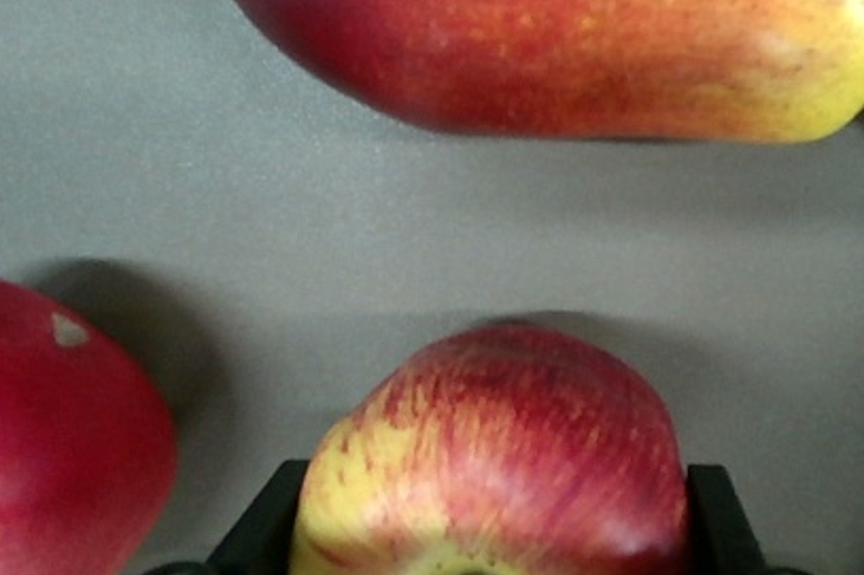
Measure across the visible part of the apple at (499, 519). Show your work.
Physical size ~ 6.2 cm
Opposite edges: (296, 519), (688, 519)
Size in the image = 688 - 296 = 392 px
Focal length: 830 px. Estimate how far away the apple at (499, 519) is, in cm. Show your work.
Depth = focal length * physical size / size in the image = 830 * 6.2 / 392 = 13.1 cm
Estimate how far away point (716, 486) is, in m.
0.145
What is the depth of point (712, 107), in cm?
13.4
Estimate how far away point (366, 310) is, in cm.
18.3
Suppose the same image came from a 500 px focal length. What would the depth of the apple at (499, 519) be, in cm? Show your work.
Depth = focal length * physical size / size in the image = 500 * 6.2 / 392 = 7.9 cm
